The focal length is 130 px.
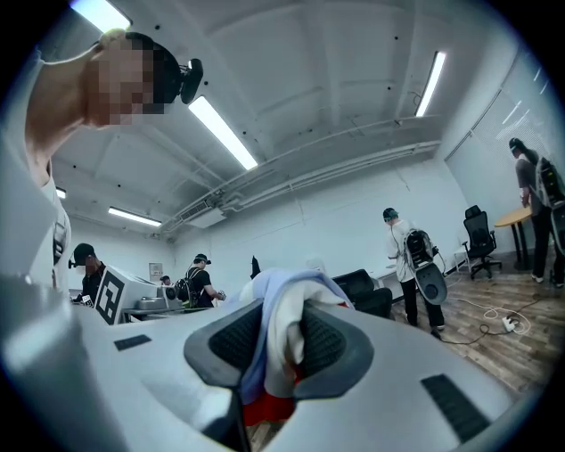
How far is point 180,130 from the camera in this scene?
1.47m

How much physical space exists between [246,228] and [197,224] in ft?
3.88

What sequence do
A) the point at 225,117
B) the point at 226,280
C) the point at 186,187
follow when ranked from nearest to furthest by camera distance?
the point at 225,117
the point at 186,187
the point at 226,280

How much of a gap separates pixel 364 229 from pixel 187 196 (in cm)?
372.2

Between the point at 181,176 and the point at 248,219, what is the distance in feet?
5.39

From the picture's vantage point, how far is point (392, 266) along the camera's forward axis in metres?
1.76

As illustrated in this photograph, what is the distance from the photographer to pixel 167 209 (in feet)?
8.88

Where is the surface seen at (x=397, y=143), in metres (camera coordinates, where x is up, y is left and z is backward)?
(1.843, -2.505, -2.160)

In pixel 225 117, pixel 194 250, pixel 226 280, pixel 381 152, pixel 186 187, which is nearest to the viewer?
pixel 225 117

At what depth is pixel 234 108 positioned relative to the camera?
1.54 m

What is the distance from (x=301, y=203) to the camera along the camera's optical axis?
2700mm

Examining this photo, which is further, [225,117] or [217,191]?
[217,191]

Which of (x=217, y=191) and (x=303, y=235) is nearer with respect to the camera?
(x=217, y=191)

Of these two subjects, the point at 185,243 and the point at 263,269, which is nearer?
the point at 263,269

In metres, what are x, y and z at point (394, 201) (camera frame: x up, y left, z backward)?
(0.477, -2.147, -2.136)

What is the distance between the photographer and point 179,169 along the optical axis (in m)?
1.83

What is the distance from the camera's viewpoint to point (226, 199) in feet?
8.54

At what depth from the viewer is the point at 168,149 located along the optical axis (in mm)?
1598

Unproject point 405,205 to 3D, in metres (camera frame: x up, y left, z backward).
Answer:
(0.411, -2.370, -2.041)

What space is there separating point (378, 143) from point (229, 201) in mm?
3403

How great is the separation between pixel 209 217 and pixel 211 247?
814 mm

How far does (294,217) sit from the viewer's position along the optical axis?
2666 millimetres

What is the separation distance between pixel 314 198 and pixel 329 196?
0.30 m
